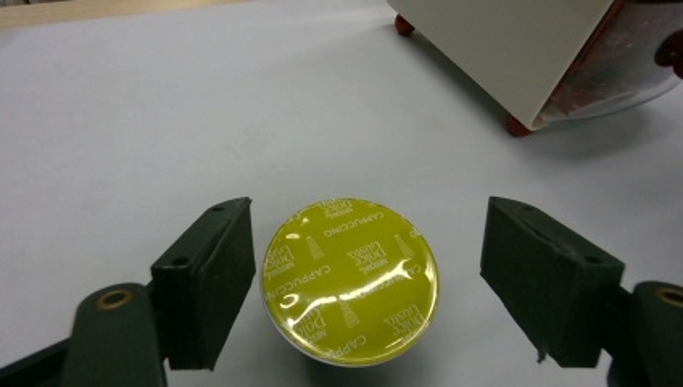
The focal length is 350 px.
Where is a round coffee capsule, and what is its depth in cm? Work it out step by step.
Position in the image: (350, 278)
Edge pixels: (261, 282), (437, 282)
Size in the image = 437 − 261 = 176 px
Physical size ≈ 5.2 cm
Distance from the camera = focal length × physical size ÷ size in the image = 350 × 5.2 ÷ 176 = 10.3 cm
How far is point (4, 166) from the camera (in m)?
0.164
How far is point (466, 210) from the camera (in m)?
0.168
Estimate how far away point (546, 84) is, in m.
0.164
